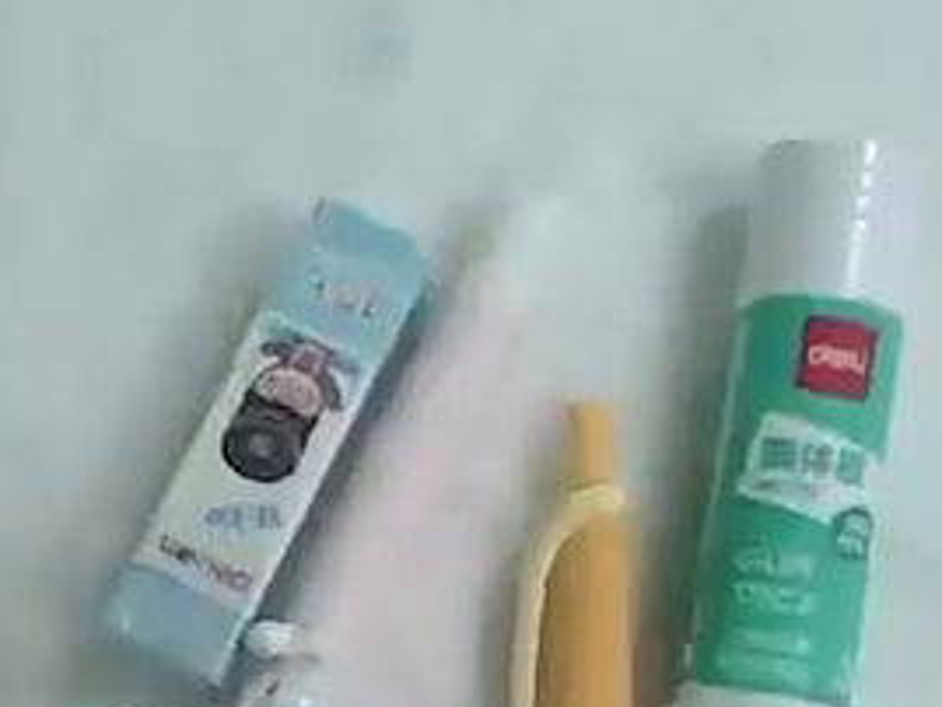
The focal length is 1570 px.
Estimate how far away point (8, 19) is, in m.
0.209
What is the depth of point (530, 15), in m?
0.208
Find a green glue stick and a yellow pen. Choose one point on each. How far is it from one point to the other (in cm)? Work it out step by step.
Green glue stick: at (789, 533), depth: about 18.4 cm
Yellow pen: at (572, 628), depth: about 19.1 cm
Gap in the image plane: about 2.6 cm
Depth gap = 19.1 - 18.4 = 0.7 cm
Distance = sqrt(gap in the image plane^2 + depth gap^2) = sqrt(2.6^2 + 0.7^2) = 2.7 cm
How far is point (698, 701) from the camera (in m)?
0.185
